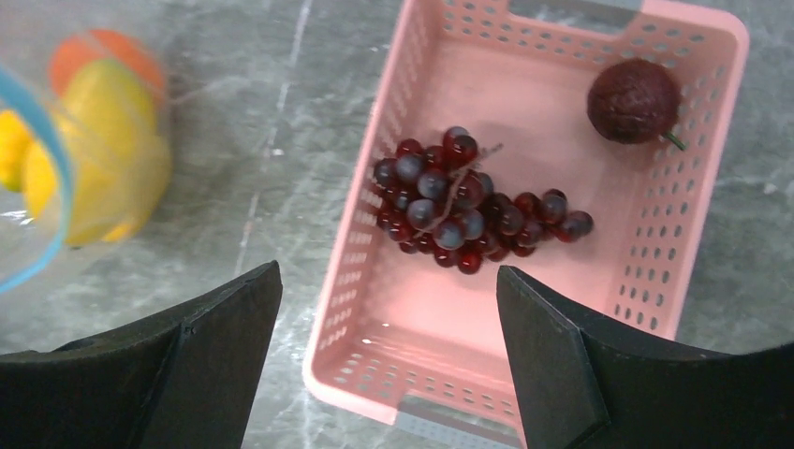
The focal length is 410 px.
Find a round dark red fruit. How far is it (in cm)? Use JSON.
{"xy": [635, 93], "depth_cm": 27.3}
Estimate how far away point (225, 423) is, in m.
0.104
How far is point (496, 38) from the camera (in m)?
0.318
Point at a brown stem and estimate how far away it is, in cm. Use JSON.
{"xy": [669, 135], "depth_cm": 27.5}
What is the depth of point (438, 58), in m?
0.341
